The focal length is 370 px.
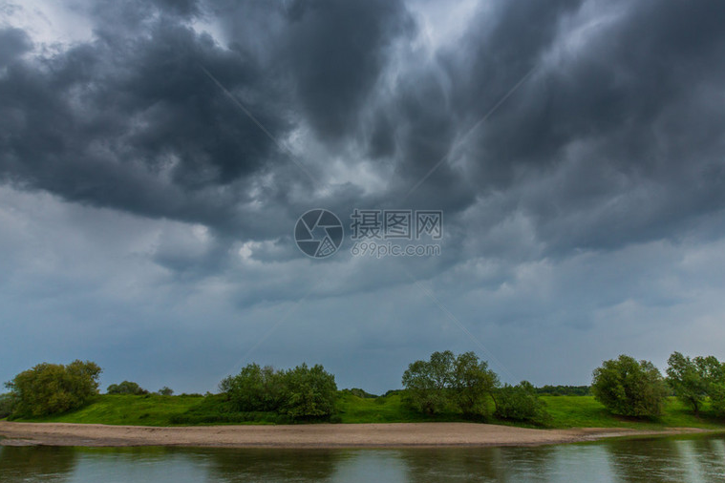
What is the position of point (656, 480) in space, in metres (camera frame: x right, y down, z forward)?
(23.66, 19.61, 29.39)

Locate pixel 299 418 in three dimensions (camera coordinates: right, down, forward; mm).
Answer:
(-12523, 36530, 74646)

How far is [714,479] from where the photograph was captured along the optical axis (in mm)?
29151

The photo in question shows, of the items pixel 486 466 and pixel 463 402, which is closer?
pixel 486 466

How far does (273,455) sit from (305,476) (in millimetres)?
16496

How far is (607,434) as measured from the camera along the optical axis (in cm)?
6926

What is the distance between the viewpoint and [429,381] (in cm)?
7924

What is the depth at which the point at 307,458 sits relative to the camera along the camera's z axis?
44.4 metres

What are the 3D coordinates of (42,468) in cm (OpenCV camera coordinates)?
(-3286, 2385, 3881)

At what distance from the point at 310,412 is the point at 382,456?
31.0 meters

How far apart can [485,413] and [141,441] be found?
64.1 m

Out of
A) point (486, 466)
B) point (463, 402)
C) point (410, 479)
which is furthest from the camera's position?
point (463, 402)

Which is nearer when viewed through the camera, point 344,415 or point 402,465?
point 402,465

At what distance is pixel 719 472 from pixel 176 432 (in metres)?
78.1

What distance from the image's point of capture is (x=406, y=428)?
69071mm

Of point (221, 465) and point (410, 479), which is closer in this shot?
point (410, 479)

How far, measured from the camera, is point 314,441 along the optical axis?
197ft

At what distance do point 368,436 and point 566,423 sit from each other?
144 feet

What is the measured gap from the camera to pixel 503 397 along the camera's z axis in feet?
253

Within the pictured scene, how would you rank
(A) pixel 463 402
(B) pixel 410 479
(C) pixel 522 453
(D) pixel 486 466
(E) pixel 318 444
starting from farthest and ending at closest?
1. (A) pixel 463 402
2. (E) pixel 318 444
3. (C) pixel 522 453
4. (D) pixel 486 466
5. (B) pixel 410 479

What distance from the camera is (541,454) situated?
148ft

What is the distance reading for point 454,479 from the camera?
30.8 meters

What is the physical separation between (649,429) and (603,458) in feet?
161
